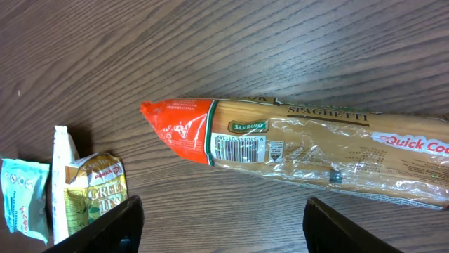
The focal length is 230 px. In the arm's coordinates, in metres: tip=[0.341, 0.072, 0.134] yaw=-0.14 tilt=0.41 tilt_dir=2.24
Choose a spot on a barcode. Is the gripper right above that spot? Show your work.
Barcode: at (239, 147)
Where the gripper would land: (256, 153)
Error right in the picture: about -0.014 m
Error up in the picture: about 0.003 m
Picture right, in the arm's axes = (cos(yaw), sin(yaw)) = (cos(-0.14), sin(-0.14)) = (0.990, -0.140)
Picture up, in the arm's axes = (-sin(yaw), cos(yaw)) = (0.140, 0.990)
Move = error right * picture right + error up * picture up = -0.014 * (0.990, -0.140) + 0.003 * (0.140, 0.990) = (-0.013, 0.005) m
Goal = tip + move = (0.341, 0.072) + (-0.013, 0.005) = (0.328, 0.077) m
Distance to move = sqrt((-0.013)^2 + 0.005^2) = 0.014 m
Lined up (within 0.02 m)? 0.014 < 0.02, so yes
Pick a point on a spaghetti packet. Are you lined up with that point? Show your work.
Spaghetti packet: at (301, 155)
Where the gripper would land: (256, 153)
Error right in the picture: about 0.033 m
Error up in the picture: about 0.000 m
Picture right, in the arm's axes = (cos(yaw), sin(yaw)) = (cos(-0.14), sin(-0.14)) = (0.990, -0.140)
Picture up, in the arm's axes = (-sin(yaw), cos(yaw)) = (0.140, 0.990)
Move = error right * picture right + error up * picture up = 0.033 * (0.990, -0.140) + 0.000 * (0.140, 0.990) = (0.033, -0.005) m
Goal = tip + move = (0.341, 0.072) + (0.033, -0.005) = (0.374, 0.067) m
Distance to move = sqrt(0.033^2 + (-0.005)^2) = 0.033 m
Lined up (within 0.02 m)? 0.033 >= 0.02, so no
